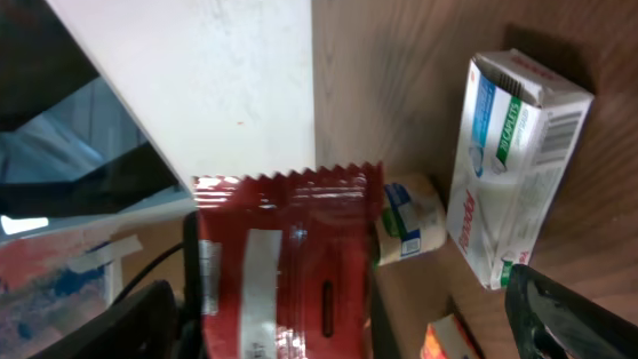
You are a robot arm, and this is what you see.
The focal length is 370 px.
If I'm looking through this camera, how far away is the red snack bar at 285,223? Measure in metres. Approx. 0.102 m
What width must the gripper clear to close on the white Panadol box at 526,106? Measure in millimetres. Approx. 51 mm
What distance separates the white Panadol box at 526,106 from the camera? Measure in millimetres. Approx. 142 mm
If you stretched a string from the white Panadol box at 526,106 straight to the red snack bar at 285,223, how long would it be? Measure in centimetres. Approx. 10.4 cm
